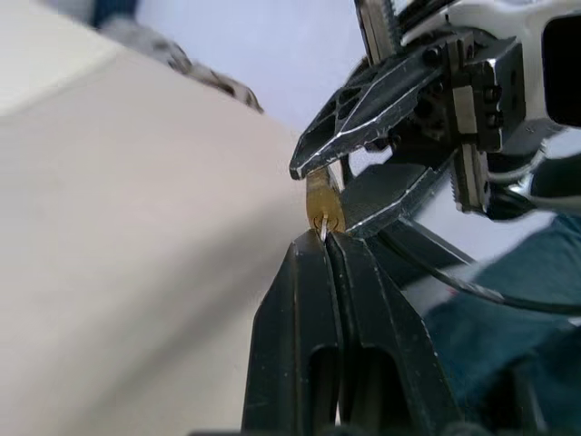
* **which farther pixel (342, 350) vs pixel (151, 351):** pixel (151, 351)
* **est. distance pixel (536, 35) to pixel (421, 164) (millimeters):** 60
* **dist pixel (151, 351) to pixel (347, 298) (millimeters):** 183
